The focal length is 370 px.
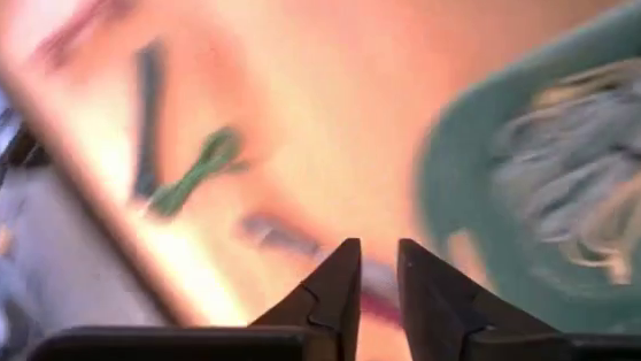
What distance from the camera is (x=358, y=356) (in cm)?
35.4

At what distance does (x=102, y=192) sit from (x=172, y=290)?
14.6 centimetres

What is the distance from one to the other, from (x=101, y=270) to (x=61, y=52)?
10.50 inches

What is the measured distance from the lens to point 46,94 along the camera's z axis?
46.1 centimetres

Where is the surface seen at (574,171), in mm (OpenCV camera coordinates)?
(165, -6, 230)

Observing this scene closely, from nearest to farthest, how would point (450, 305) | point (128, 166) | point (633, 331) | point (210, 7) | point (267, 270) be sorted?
1. point (450, 305)
2. point (633, 331)
3. point (210, 7)
4. point (267, 270)
5. point (128, 166)

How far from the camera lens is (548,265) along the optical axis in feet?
0.825

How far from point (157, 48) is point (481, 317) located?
0.382m

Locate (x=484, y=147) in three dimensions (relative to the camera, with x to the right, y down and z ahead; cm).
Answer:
(11.4, -2.3, 25.2)

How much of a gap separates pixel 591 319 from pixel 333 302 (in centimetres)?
27.6

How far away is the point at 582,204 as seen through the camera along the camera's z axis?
0.232m

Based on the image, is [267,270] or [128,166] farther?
[128,166]

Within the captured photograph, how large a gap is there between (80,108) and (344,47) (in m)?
0.333

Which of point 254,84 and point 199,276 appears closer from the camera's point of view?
point 254,84

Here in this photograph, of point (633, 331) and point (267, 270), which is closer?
point (633, 331)

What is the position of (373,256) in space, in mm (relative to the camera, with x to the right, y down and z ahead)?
(46, 66, 316)

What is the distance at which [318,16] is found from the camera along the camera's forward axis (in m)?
0.282

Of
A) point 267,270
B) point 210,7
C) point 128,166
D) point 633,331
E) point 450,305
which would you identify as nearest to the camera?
point 450,305

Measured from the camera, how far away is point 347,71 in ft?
0.929

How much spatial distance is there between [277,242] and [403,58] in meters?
0.203

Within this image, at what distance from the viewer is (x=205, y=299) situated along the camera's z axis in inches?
17.13

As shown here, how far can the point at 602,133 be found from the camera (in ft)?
0.715

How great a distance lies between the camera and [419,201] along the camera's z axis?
0.933 ft
